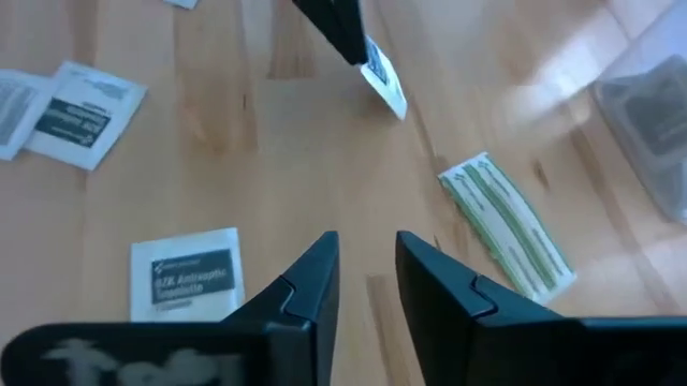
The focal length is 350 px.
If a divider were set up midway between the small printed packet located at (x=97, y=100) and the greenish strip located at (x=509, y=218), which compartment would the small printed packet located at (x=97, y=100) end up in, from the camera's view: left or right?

Left.

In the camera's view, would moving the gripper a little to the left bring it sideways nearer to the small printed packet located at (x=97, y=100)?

Yes.

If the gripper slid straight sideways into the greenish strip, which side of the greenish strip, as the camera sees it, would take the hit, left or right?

Left.

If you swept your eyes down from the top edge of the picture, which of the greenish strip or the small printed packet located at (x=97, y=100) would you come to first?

The small printed packet.

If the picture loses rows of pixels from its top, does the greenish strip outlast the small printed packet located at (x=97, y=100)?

Yes.

